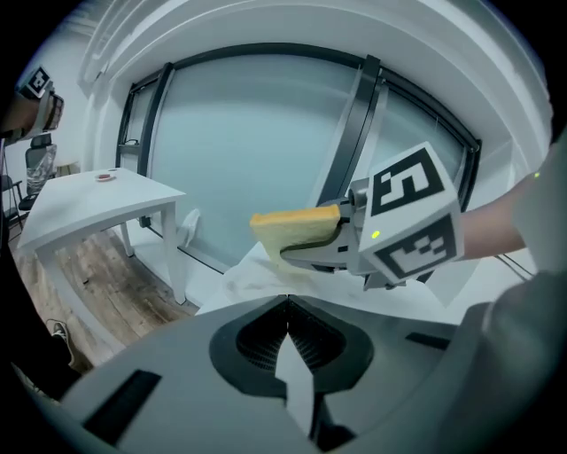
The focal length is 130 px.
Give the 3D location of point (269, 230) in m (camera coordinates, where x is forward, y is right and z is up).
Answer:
(0.155, -0.018, -0.003)

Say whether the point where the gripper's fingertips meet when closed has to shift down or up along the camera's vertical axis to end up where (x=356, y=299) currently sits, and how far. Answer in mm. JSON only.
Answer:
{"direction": "down", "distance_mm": 114}

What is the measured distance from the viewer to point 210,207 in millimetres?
905

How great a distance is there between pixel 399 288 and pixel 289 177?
724mm

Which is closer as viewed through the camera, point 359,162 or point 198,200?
point 359,162

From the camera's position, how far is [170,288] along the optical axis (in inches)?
29.98

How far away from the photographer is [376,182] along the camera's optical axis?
106 mm

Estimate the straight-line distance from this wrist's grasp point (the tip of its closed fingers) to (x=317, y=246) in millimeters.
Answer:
60

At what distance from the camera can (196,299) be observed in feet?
2.405

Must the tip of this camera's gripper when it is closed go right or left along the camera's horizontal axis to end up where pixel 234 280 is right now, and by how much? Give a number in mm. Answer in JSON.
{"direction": "left", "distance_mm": 95}

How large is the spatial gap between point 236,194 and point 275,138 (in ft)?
1.388

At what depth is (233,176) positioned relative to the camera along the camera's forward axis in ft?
2.608

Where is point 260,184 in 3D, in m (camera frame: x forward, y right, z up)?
(0.776, -0.150, 0.261)

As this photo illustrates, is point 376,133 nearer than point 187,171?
Yes

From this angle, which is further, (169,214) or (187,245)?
(187,245)

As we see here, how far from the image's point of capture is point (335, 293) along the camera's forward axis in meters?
0.272

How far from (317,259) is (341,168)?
581 millimetres

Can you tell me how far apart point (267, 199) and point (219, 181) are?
36.8 cm

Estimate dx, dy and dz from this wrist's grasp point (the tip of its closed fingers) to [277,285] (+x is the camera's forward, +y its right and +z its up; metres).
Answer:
(0.128, -0.021, -0.053)

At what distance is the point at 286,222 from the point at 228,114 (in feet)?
3.162

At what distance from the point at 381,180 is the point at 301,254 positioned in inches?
4.48

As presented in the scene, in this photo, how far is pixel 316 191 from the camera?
2.306 ft

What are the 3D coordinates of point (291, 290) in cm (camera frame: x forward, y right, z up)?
(23.5, 1.1, -11.6)

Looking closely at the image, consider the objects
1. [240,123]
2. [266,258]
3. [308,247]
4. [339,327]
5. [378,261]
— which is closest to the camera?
[339,327]

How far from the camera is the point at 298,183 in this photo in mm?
727

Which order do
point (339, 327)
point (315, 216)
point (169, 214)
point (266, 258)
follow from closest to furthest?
point (339, 327) → point (315, 216) → point (266, 258) → point (169, 214)

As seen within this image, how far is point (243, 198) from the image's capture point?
0.828 metres
